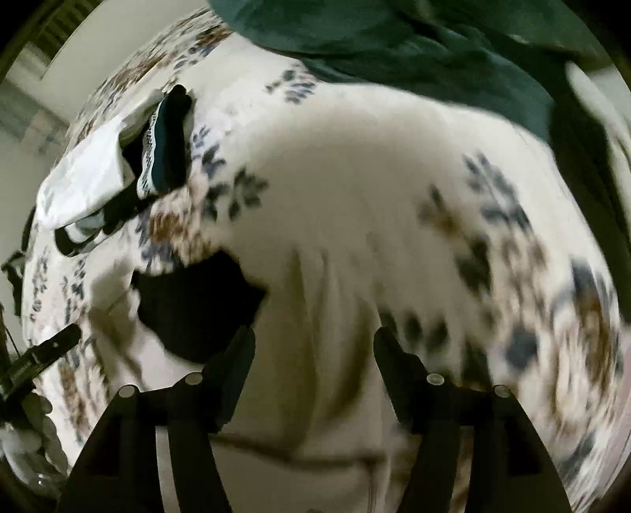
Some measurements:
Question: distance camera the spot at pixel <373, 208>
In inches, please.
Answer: 8.6 in

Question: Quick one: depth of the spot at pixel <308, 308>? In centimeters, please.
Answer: 21.1 cm

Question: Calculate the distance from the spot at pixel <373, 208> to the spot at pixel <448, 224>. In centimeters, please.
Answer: 7.3 cm

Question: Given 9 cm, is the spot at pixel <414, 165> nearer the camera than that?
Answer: No

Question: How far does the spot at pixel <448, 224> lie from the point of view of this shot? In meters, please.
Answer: 0.192 m

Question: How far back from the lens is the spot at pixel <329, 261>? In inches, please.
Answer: 8.6 in

